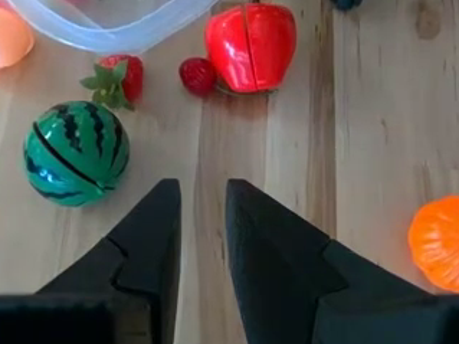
Input: If you swept your eyes up from the bottom edge of the picture, which of the strawberry at (115, 84) or the striped green ball would you come to first?
Output: The striped green ball.
Input: From which side should air be blown at the striped green ball to move it toward the photo's middle, left or right?
Output: Left.
